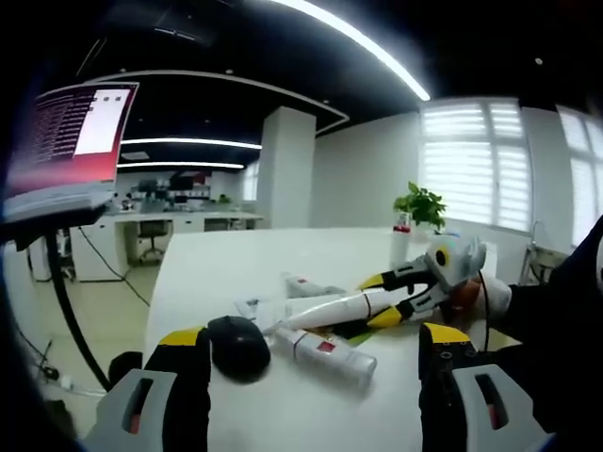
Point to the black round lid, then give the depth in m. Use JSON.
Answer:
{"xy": [237, 345], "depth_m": 0.162}

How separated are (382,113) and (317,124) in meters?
1.334

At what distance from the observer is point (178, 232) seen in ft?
6.413

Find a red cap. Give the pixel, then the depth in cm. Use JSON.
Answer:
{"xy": [401, 229], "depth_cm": 43.4}

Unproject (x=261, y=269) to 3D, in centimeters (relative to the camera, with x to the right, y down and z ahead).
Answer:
(-12.3, 7.9, 48.2)

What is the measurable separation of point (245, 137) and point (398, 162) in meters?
3.364

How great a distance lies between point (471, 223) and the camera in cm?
188.0

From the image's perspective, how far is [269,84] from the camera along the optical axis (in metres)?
2.118

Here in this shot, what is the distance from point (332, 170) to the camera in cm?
374.0

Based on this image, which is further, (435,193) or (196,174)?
(196,174)

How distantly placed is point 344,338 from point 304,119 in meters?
3.435

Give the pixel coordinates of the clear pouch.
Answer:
(306, 285)

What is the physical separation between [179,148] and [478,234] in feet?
21.583

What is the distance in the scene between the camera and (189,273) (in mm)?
402

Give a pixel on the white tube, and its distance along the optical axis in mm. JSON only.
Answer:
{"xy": [344, 309], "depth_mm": 255}

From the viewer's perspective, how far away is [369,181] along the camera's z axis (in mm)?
3078

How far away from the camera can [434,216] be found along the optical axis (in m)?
1.081

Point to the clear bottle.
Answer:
(325, 353)

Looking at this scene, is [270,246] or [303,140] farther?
[303,140]

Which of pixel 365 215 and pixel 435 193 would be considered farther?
pixel 365 215

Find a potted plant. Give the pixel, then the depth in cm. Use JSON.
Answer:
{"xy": [419, 205], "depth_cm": 105.8}

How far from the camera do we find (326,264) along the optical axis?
56.2cm

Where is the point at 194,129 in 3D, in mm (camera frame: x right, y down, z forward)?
(-2510, -2341, 3300)
